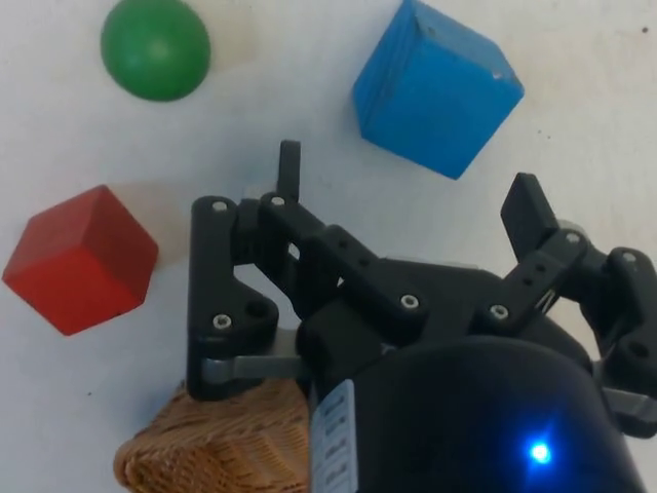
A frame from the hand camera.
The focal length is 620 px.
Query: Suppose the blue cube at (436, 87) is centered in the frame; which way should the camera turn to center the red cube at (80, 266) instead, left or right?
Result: Left.
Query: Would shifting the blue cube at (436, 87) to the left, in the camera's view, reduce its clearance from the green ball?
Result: Yes.
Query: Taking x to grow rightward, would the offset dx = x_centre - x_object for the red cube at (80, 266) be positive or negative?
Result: Positive.
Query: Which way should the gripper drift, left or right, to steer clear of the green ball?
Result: Right.
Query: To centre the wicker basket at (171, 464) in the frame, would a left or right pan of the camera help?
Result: Left.
